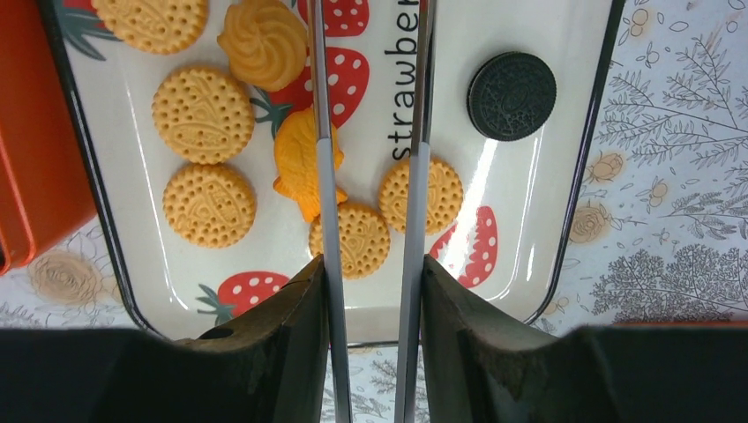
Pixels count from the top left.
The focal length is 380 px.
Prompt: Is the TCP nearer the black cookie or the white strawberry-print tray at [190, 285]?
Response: The black cookie

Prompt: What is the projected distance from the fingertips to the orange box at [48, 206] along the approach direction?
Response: 3.1 cm

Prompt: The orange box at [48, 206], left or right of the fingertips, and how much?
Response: Left: 14.9 cm

